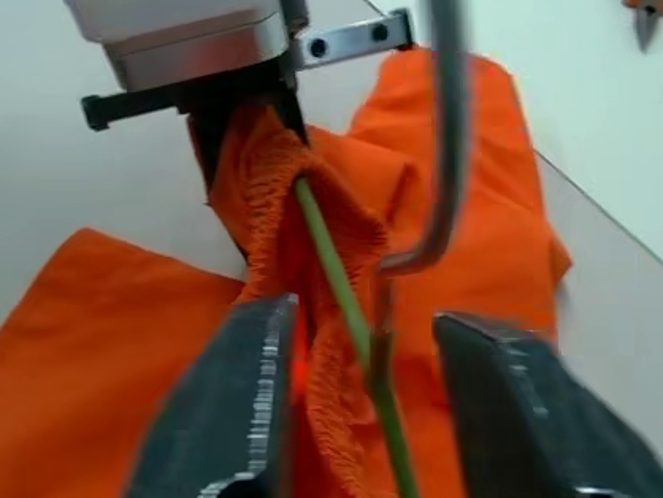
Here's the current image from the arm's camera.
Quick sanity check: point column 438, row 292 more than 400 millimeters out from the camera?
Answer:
nope
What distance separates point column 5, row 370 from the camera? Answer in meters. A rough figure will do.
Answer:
About 0.23 meters.
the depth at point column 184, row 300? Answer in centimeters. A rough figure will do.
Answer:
Depth: 26 centimeters.
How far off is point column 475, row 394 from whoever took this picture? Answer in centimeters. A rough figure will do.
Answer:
8 centimeters or so.
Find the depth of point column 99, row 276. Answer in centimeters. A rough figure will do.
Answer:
Estimated at 26 centimeters.
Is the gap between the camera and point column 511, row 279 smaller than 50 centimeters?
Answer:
yep
